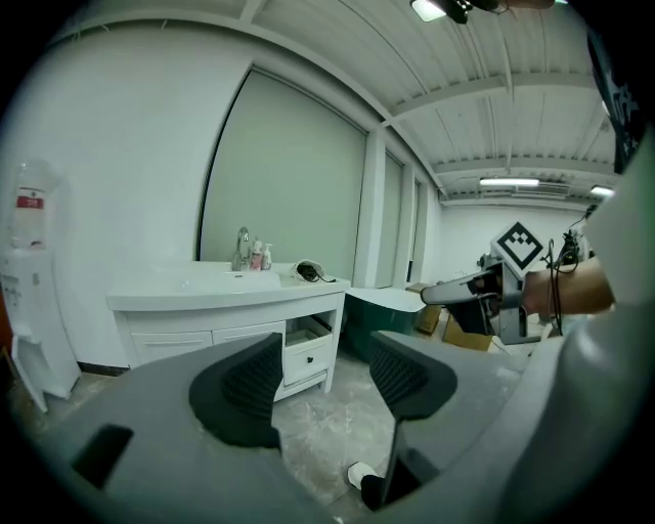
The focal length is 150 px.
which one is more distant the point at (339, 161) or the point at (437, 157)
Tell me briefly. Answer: The point at (437, 157), I'd say.
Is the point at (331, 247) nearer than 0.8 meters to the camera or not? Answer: No
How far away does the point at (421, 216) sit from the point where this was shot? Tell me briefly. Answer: Somewhere near 2.82 meters.
